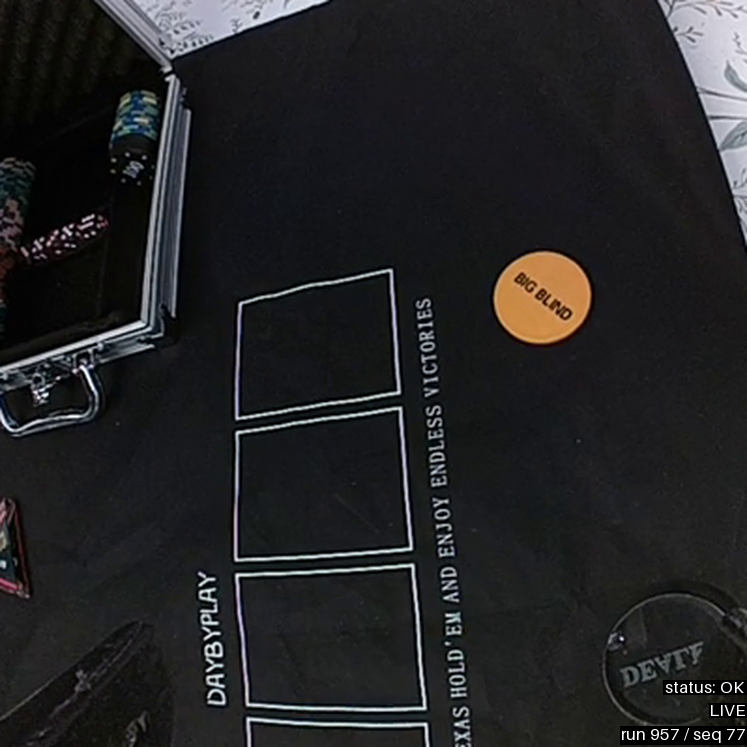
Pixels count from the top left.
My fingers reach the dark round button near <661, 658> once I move 9.9 centimetres right, 13.7 centimetres down and 9.2 centimetres forward.
